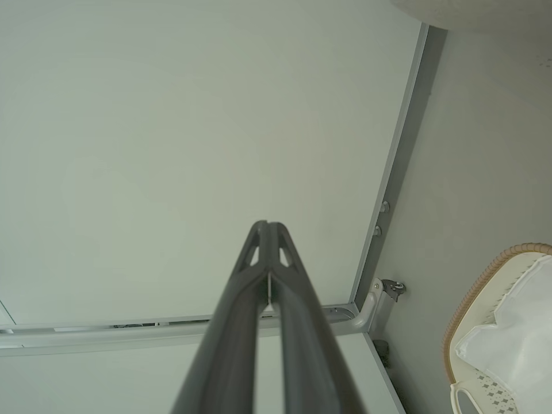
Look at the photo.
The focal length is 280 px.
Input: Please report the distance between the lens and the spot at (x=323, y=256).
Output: 91.2 cm
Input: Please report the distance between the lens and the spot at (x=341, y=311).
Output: 102.8 cm
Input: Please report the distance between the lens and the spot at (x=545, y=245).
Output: 32.2 cm
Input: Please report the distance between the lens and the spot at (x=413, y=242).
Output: 79.9 cm
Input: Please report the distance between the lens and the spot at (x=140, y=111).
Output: 60.7 cm
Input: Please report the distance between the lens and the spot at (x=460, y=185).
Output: 63.0 cm
